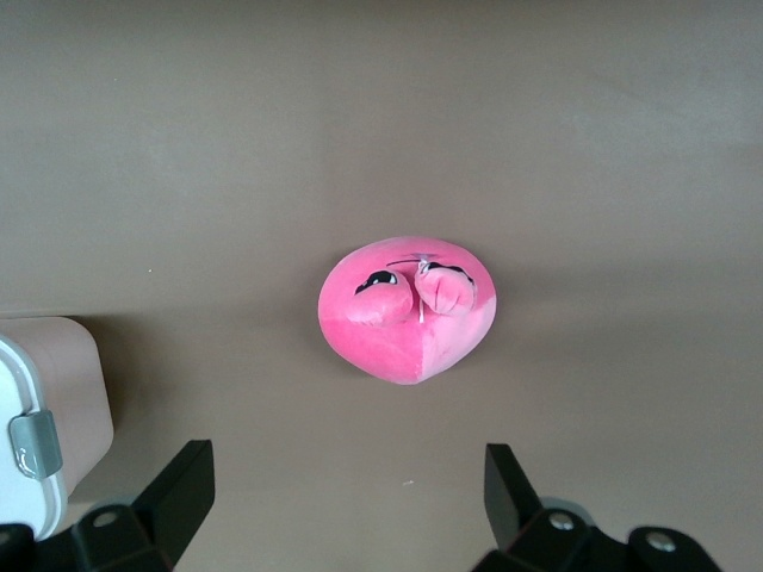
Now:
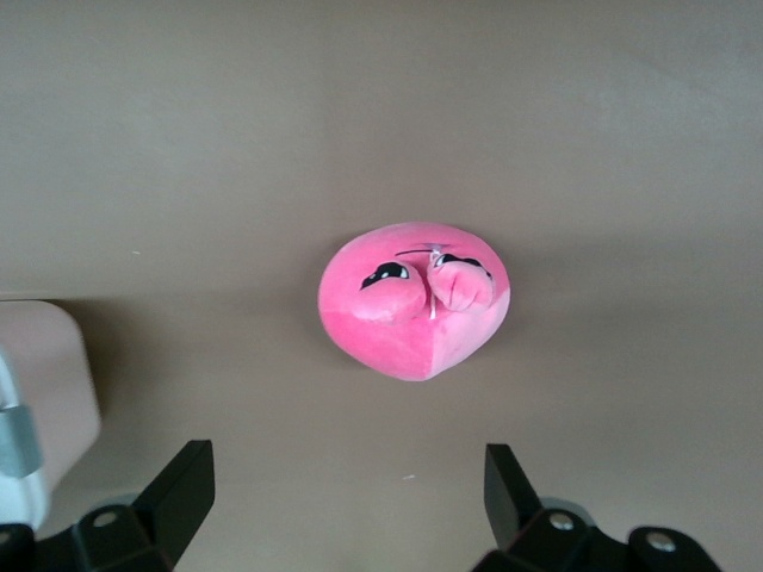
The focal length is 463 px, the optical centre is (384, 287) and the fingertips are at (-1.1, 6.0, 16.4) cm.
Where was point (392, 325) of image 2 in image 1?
[382, 326]
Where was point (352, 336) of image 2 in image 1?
[348, 342]
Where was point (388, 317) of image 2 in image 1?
[378, 318]
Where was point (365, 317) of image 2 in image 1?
[358, 320]
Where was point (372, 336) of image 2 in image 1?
[366, 340]
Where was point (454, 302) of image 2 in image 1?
[439, 304]
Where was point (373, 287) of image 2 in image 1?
[365, 293]
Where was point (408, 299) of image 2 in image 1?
[396, 302]
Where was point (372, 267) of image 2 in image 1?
[365, 276]
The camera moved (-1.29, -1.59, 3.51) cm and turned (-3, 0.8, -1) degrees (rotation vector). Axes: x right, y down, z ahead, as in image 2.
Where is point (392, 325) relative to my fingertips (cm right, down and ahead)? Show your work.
In image 1: (382, 326)
Lens distortion: small
Without the rotation = (382, 326) rotated by (3, -0.8, 1) degrees = (375, 302)
Shift in y = 302 − 325 = -23 px
Pixels from centre = 302 − 287 = 15 px
Depth = (focal length × move down − pixels from centre × move ahead) ÷ shift = (463 × (-1.59) − 15 × 3.51) ÷ (-23) = (-736.17 − 52.65) ÷ (-23) = -788.82 ÷ (-23) = 34.3 cm
Right of the camera = (x − centre x) × depth ÷ focal length = (392 − 384) × 34.3 ÷ 463 = 0.6 cm
Down from the camera = (y − centre y) × depth ÷ focal length = (325 − 287) × 34.3 ÷ 463 = 2.8 cm
From the fingertips = (right, down, depth) − fingertips = (0.6, 2.8, 34.3) − (-1.1, 6.0, 16.4) = (1.7, -3.2, 17.9) cm
Would the fingertips close on that exact spot? no
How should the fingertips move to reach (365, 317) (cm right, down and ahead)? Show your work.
In image 1: (358, 320)
Lens distortion: small
Without the rotation = (358, 320) rotated by (3, -0.8, 1) degrees = (351, 295)
Shift in y = 295 − 317 = -22 px
Pixels from centre = 295 − 287 = 8 px
Depth = (focal length × move down − pixels from centre × move ahead) ÷ shift = (463 × (-1.59) − 8 × 3.51) ÷ (-22) = (-736.17 − 28.08) ÷ (-22) = -764.25 ÷ (-22) = 34.7 cm
Right of the camera = (x − centre x) × depth ÷ focal length = (365 − 384) × 34.7 ÷ 463 = -1.4 cm
Down from the camera = (y − centre y) × depth ÷ focal length = (317 − 287) × 34.7 ÷ 463 = 2.2 cm
From the fingertips = (right, down, depth) − fingertips = (-1.4, 2.2, 34.7) − (-1.1, 6.0, 16.4) = (-0.3, -3.8, 18.3) cm
Would the fingertips close on that exact spot? no
